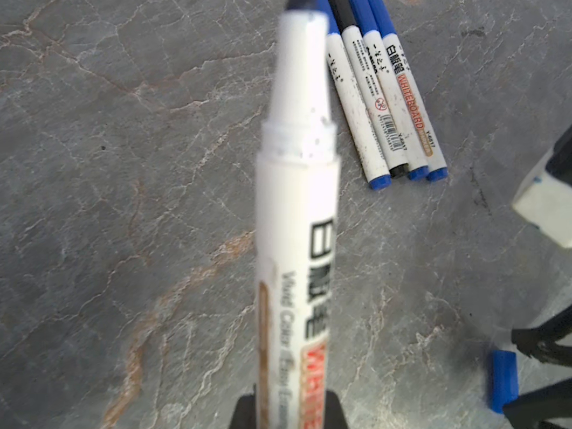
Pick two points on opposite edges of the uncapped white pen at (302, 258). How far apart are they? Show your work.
True size ≈ 1.3 cm
Edge pixels: (255, 258), (333, 258)
Size in the image = 333 - 255 = 78 px
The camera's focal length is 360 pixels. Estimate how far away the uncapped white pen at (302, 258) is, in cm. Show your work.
Depth = focal length × true size / size in the image = 360 × 1.3 / 78 = 6.0 cm
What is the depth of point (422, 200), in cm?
24.7
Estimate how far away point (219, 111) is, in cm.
22.2
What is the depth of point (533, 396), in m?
0.174
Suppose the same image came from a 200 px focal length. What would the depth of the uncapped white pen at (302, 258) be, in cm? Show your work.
Depth = focal length × true size / size in the image = 200 × 1.3 / 78 = 3.3 cm
